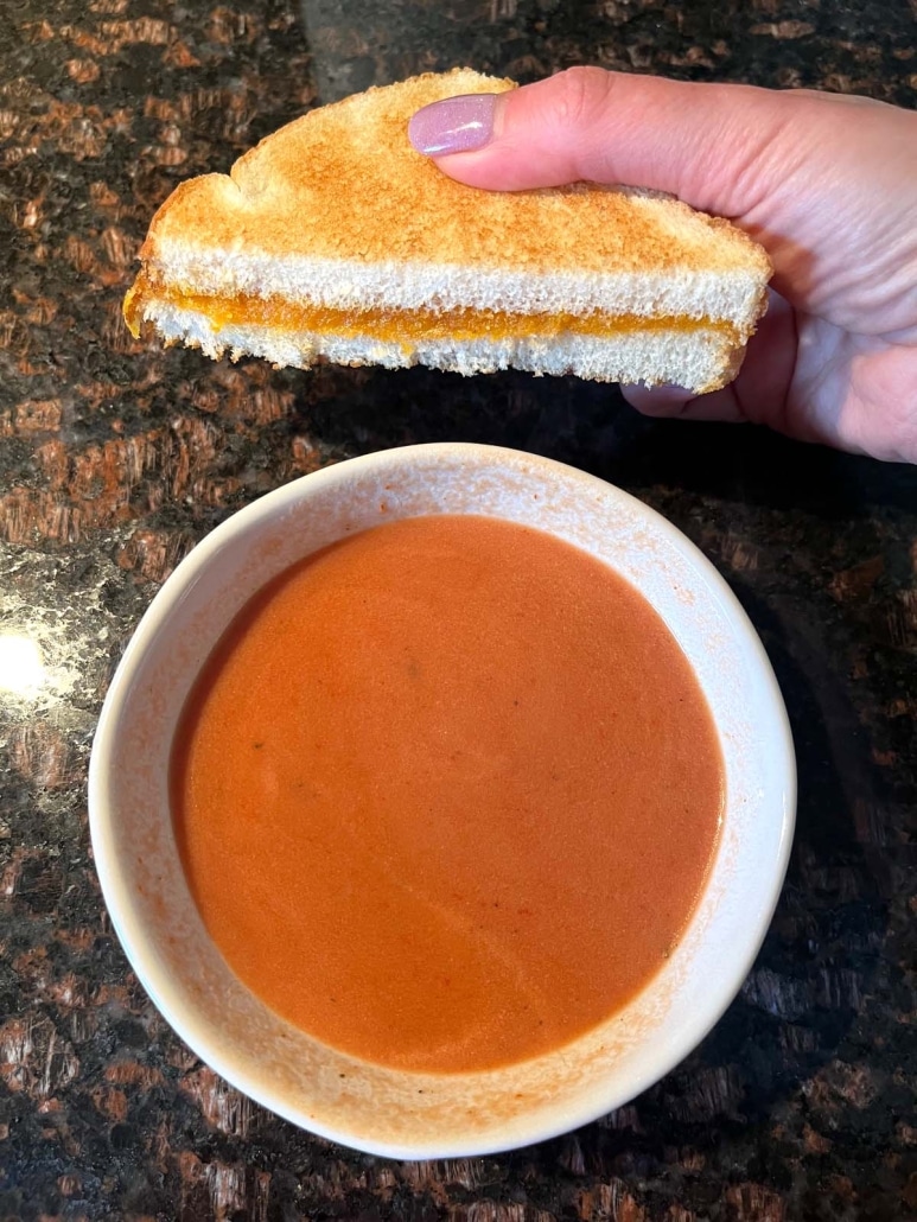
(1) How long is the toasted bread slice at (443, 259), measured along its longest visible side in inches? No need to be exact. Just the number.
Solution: 5
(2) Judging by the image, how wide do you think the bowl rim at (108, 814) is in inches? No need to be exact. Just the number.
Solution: 6
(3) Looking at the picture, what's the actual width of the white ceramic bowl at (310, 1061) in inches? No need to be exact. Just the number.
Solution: 6
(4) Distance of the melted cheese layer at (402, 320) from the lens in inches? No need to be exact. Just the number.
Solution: 10
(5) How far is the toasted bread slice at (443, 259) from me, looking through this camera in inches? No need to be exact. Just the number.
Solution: 10
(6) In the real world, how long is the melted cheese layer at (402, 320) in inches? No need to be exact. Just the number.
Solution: 5
